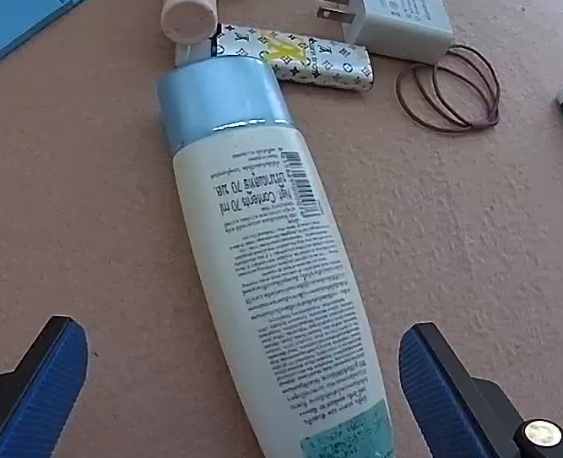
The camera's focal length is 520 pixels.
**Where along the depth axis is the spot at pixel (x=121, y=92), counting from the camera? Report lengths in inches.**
about 7.1 inches

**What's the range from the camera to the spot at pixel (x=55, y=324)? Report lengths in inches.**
about 4.1 inches

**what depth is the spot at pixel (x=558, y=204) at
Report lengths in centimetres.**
about 23.2 centimetres

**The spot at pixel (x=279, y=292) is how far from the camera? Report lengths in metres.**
about 0.144 metres

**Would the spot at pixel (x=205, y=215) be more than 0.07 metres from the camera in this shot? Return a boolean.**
true

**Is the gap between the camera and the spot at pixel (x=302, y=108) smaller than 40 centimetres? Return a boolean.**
true

